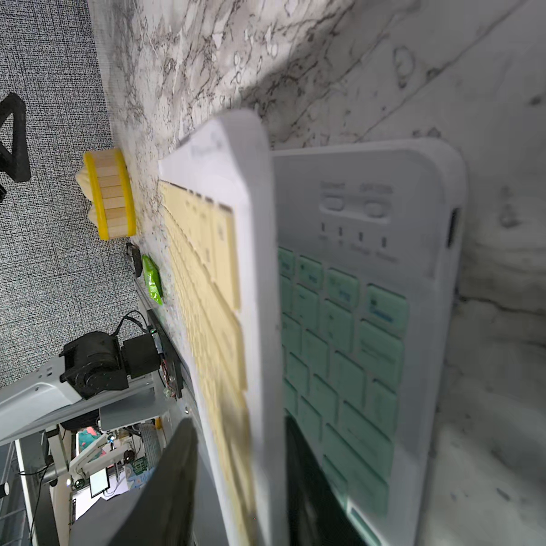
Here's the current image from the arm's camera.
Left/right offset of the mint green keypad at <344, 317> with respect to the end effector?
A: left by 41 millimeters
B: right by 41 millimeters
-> B
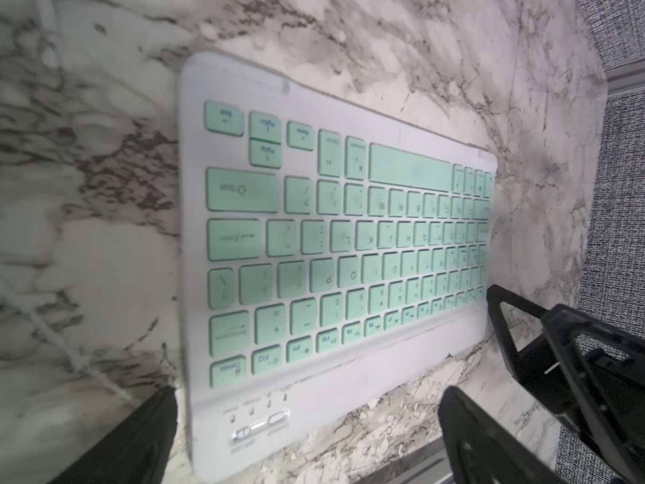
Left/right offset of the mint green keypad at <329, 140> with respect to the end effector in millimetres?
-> right by 12 millimeters
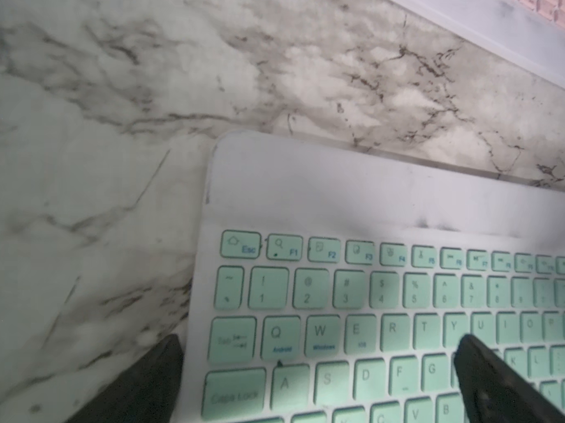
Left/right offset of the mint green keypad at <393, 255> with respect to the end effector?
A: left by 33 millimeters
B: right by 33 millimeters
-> B
